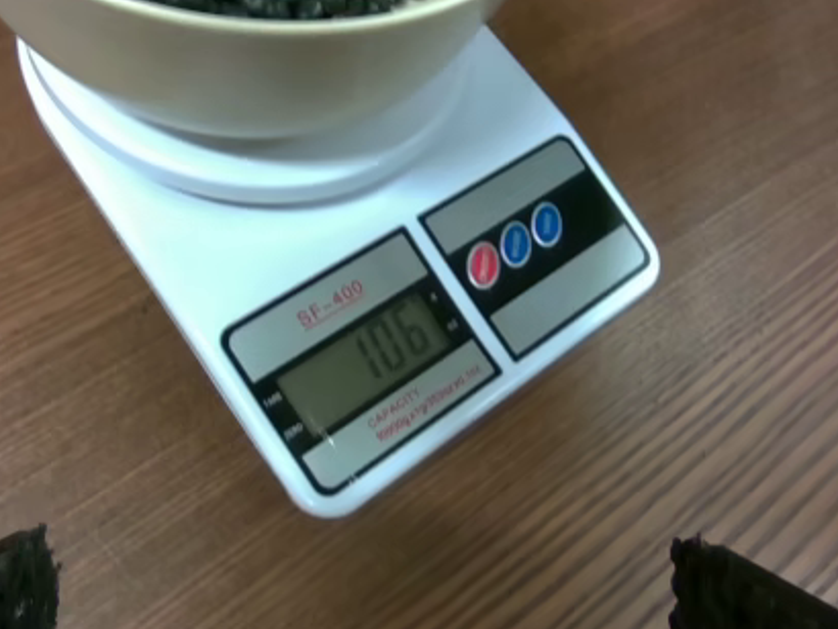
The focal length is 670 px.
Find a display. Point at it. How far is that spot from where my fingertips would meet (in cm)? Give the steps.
Where the fingertips would meet: at (372, 573), depth ≈ 9.5 cm
Display: at (393, 344), depth ≈ 20.0 cm
Ahead = object depth − fingertip depth = 20.0 − 9.5 = 10.5 cm
Right of the fingertips ≈ 0.5 cm
Down from the fingertips ≈ -3.2 cm
Straight-line distance = √(ahead² + right² + down²) = √(10.5² + 0.5² + (-3.2)²) = 11.0 cm
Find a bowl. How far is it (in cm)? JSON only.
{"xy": [229, 78], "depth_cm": 13.8}
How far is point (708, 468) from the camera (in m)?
0.230
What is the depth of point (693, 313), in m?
0.249
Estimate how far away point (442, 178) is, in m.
0.217
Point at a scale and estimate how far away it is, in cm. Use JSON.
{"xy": [385, 262], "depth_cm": 20.5}
